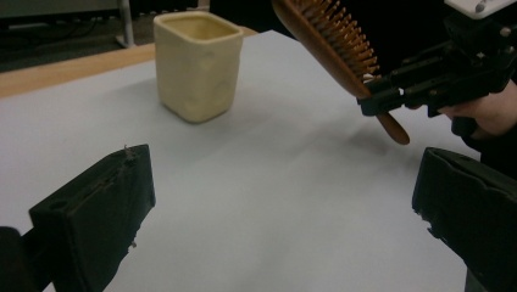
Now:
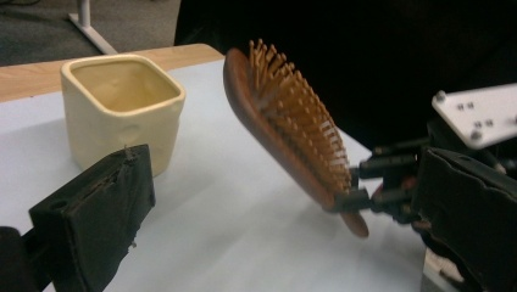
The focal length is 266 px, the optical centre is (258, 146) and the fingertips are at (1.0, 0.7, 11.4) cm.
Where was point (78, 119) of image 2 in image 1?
[167, 60]
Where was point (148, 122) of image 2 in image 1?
[220, 51]
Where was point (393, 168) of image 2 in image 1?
[420, 68]
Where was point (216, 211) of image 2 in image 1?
[276, 135]
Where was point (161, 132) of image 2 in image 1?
[228, 64]
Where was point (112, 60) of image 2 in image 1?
[184, 16]
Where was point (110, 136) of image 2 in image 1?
[194, 64]
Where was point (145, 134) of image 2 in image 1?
[218, 64]
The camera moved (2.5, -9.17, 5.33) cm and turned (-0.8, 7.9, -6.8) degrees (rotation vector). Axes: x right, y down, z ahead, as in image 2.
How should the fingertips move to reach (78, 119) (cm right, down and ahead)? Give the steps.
Same point in image 1: (167, 60)
Lens distortion: small
Corrected for the turn = (167, 60) rotated by (0.8, -7.9, 6.8) degrees = (135, 38)
Parallax in y = 38 - 119 = -81 px
Pixels from centre = 38 - 146 = -108 px
Depth = (focal length × move down - pixels from centre × move ahead) / parallax = (266 × (-9.17) - (-108) × 5.33) / (-81) = (-2439.22 - (-575.64)) / (-81) = -1863.58 / (-81) = 23.0 cm
Right of the camera ≈ -15.8 cm
Down from the camera ≈ -2.3 cm
Offset = (right, down, depth) - fingertips = (-15.8, -2.3, 23.0) - (1.0, 0.7, 11.4) = (-16.8, -3.0, 11.6) cm
Is that point where the fingertips would close? no
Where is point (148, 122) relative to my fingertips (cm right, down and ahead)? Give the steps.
Same point in image 1: (220, 51)
Lens distortion: small
Corrected for the turn = (220, 51) rotated by (0.8, -7.9, 6.8) degrees = (194, 38)
Parallax in y = 38 - 122 = -84 px
Pixels from centre = 38 - 146 = -108 px
Depth = (focal length × move down - pixels from centre × move ahead) / parallax = (266 × (-9.17) - (-108) × 5.33) / (-84) = (-2439.22 - (-575.64)) / (-84) = -1863.58 / (-84) = 22.2 cm
Right of the camera = (x - centre x) × depth / focal length = (148 - 258) × 22.2 / 266 = -9.2 cm
Down from the camera = (y - centre y) × depth / focal length = (122 - 146) × 22.2 / 266 = -2.0 cm
Offset = (right, down, depth) - fingertips = (-9.2, -2.0, 22.2) - (1.0, 0.7, 11.4) = (-10.2, -2.7, 10.8) cm
Is that point where the fingertips would close? no
